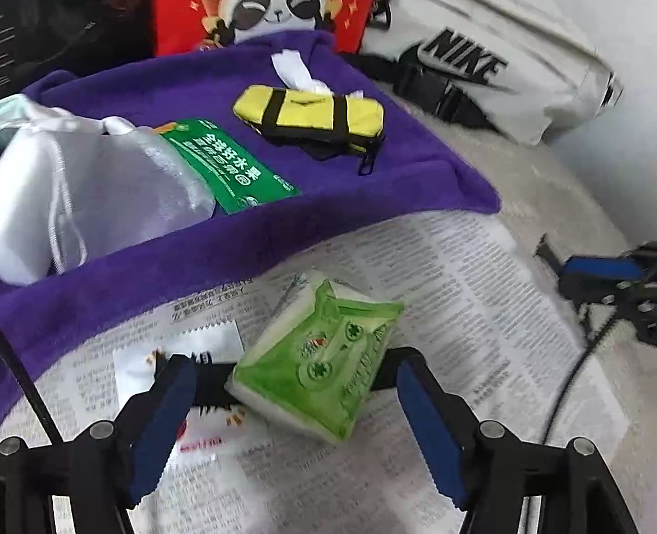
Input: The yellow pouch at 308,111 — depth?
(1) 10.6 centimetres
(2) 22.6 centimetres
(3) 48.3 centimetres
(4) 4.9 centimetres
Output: (2) 22.6 centimetres
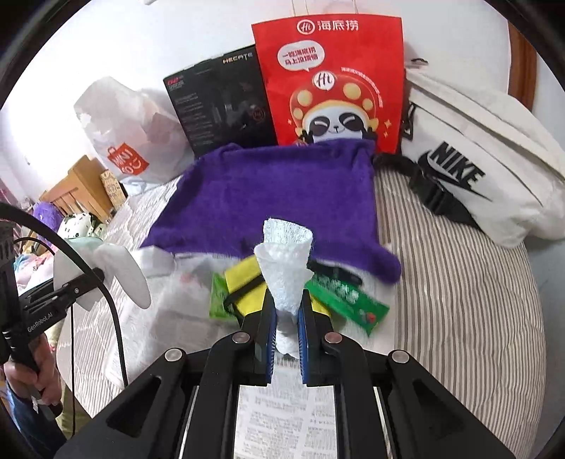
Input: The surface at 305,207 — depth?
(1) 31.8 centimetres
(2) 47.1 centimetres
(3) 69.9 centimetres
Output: (1) 31.8 centimetres
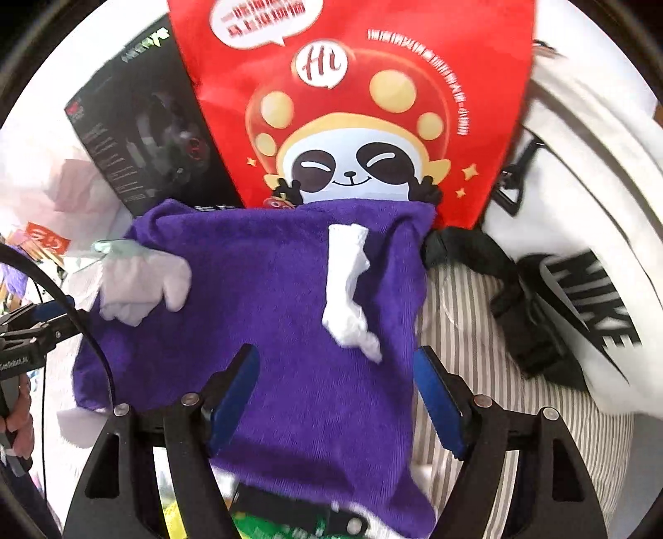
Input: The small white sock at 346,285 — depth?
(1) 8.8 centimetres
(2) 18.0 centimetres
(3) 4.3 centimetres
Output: (2) 18.0 centimetres
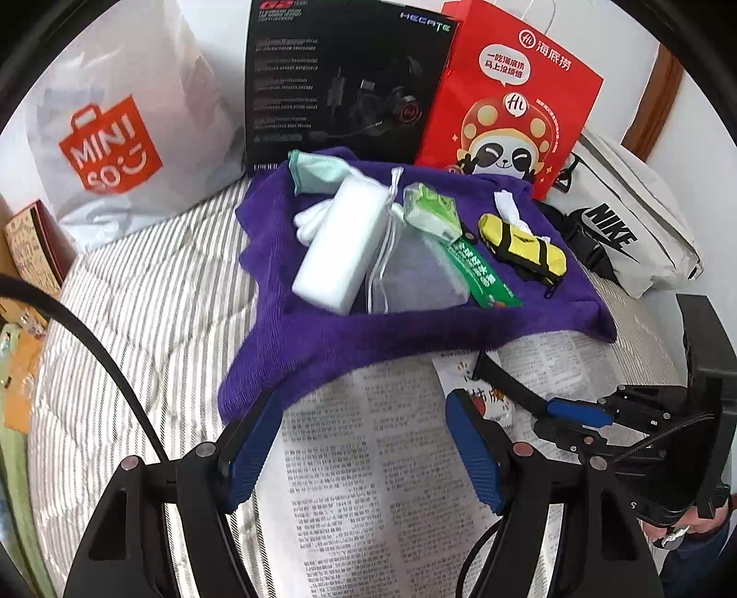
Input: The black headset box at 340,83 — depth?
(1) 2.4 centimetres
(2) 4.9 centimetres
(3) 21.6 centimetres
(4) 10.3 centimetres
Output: (3) 21.6 centimetres
